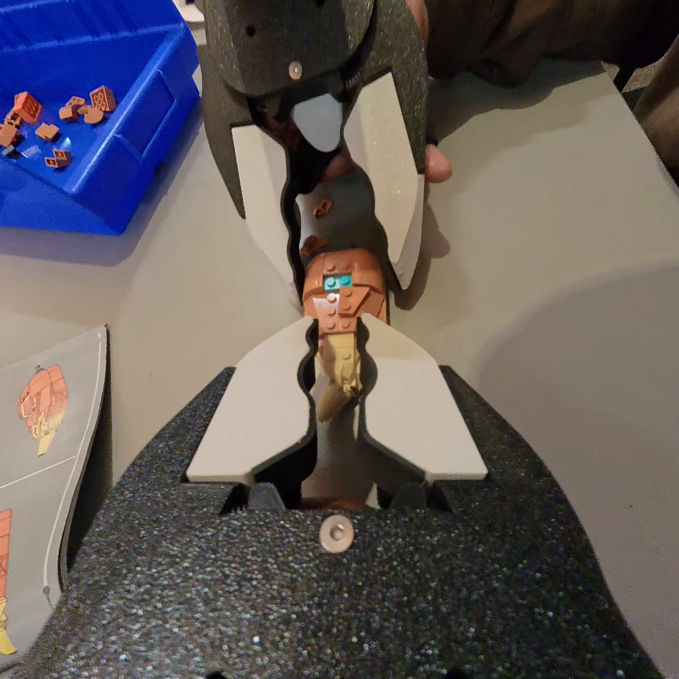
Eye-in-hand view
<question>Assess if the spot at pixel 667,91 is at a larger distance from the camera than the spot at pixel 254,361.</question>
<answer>Yes.</answer>
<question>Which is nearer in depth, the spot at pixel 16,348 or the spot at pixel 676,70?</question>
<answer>The spot at pixel 676,70.</answer>
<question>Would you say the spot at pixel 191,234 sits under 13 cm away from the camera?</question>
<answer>No.</answer>
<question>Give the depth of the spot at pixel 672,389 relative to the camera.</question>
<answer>Approx. 13.6 cm.</answer>
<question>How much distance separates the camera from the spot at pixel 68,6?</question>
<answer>Approx. 26.0 cm.</answer>
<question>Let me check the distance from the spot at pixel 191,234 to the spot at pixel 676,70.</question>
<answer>Approx. 34.0 cm.</answer>
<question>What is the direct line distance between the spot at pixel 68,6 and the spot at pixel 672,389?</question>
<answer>Approx. 53.6 cm.</answer>
